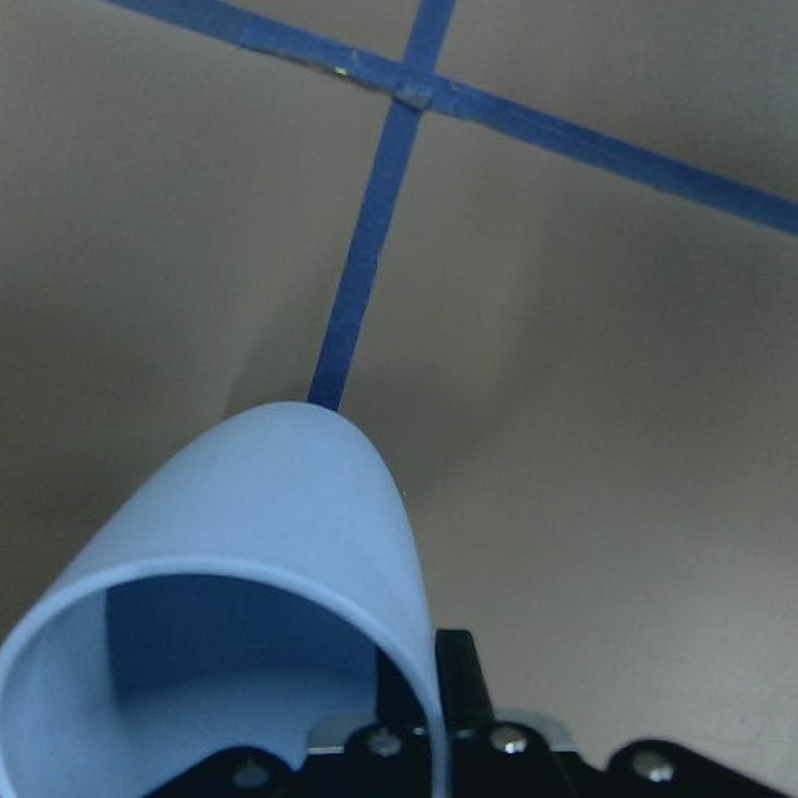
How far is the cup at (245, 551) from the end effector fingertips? Around 62 mm, I'd say.
